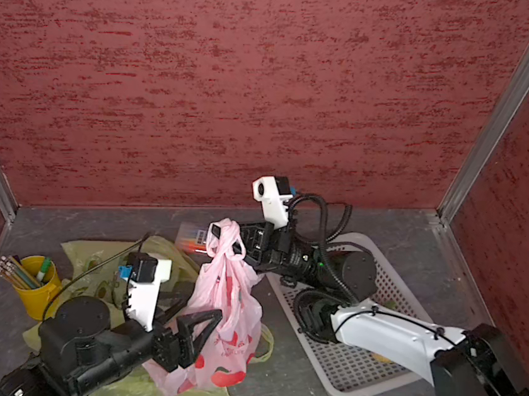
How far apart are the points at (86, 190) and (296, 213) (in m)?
0.717
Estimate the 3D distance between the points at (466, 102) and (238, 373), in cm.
80.6
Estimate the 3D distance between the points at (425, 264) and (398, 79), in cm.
45.6
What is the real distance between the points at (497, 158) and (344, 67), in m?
0.444
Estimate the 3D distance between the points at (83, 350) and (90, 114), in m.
0.713
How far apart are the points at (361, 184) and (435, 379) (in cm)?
78.2
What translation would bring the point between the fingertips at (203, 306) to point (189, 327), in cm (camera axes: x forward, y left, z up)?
-8.6, 1.7, -1.5
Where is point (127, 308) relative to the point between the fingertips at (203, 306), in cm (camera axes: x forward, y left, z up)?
-9.2, 9.2, 0.9
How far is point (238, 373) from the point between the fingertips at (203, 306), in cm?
14.6
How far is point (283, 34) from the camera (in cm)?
89.3
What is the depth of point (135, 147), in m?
1.109
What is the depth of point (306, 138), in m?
1.081
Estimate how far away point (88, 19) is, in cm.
87.2
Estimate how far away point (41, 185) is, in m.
1.210
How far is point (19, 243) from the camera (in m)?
1.164
